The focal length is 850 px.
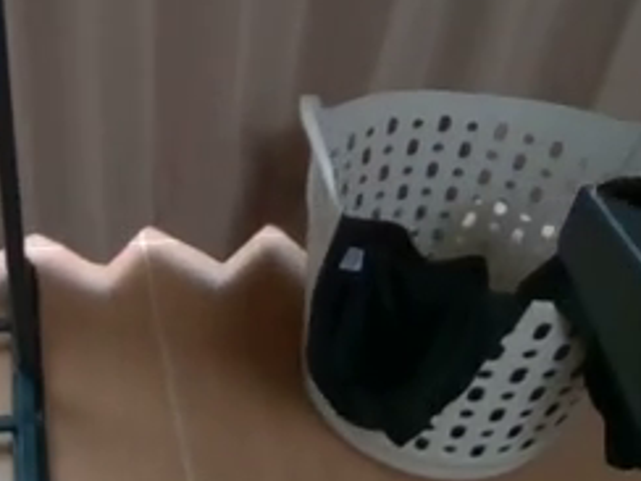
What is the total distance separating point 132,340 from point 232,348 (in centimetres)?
11.8

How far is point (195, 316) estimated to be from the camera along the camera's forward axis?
3.343 ft

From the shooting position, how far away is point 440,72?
1098 mm

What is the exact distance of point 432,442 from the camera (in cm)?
90.0

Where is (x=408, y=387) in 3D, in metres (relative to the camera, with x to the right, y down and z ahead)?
(0.085, 0.147, 0.867)

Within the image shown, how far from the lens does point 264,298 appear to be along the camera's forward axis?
1.064m

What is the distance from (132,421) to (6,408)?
0.137 metres

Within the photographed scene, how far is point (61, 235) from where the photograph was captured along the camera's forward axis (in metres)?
1.057

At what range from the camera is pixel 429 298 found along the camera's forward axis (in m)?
0.829

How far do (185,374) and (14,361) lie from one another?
192mm

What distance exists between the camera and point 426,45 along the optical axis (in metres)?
1.075

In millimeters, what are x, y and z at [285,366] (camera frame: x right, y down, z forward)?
(-44, 147, 995)

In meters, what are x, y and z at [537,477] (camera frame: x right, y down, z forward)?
(0.231, 0.257, 0.960)

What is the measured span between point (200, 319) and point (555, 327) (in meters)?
0.421

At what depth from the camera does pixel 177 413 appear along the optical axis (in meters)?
0.915

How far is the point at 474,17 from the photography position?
1.057m
